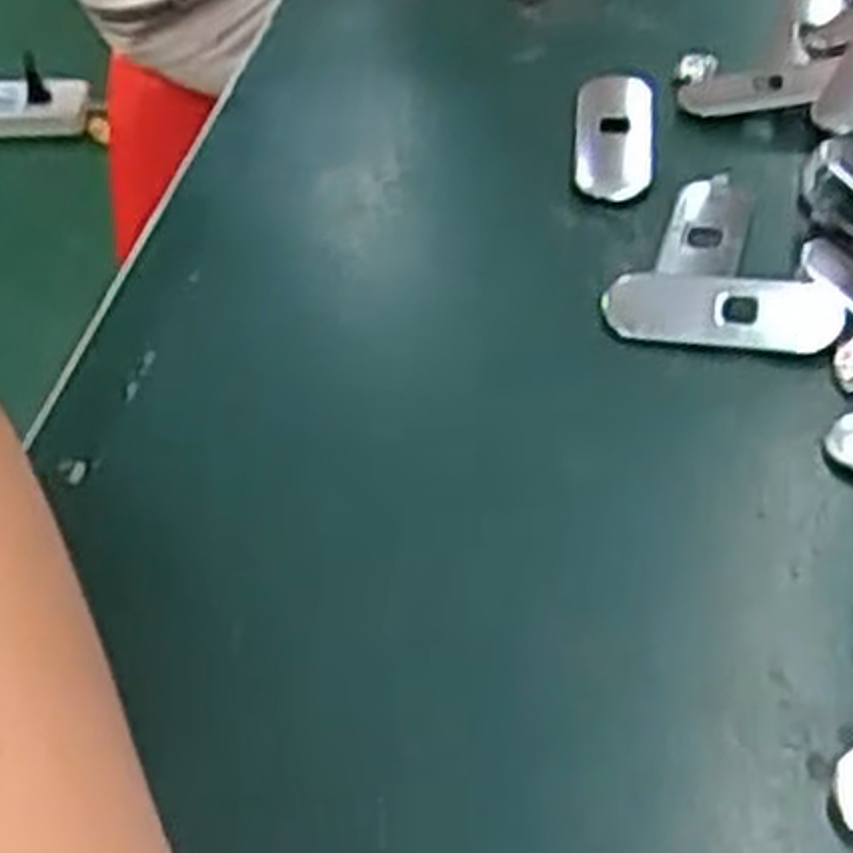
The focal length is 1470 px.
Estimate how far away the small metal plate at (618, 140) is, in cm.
37.2
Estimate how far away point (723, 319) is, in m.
0.325
